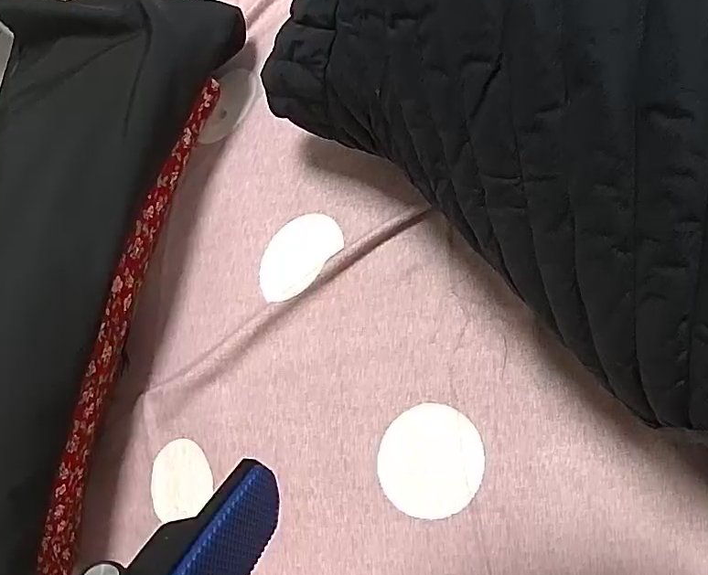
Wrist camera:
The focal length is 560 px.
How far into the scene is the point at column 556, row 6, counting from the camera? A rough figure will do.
14cm from the camera.
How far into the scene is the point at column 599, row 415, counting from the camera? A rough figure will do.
29cm from the camera.
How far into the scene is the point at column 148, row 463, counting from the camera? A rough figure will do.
43cm from the camera.
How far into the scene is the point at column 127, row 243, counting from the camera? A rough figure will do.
42cm from the camera.
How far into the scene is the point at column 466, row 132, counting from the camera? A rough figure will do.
20cm from the camera.
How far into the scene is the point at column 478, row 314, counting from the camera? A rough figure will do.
34cm from the camera.
